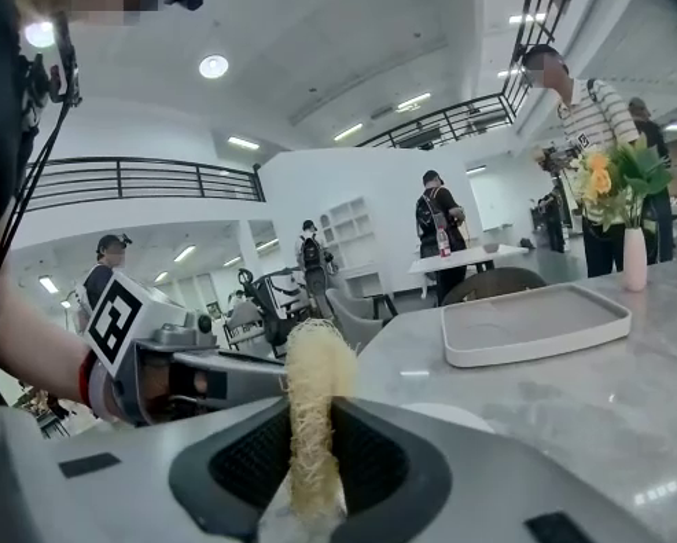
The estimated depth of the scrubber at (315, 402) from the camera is 0.091m.
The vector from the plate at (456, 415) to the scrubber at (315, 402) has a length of 0.191m.
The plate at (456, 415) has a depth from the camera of 0.182m.
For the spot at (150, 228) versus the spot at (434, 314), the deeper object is the spot at (150, 228).
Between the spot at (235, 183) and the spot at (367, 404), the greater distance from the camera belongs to the spot at (235, 183).
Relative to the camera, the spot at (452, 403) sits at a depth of 0.208m.
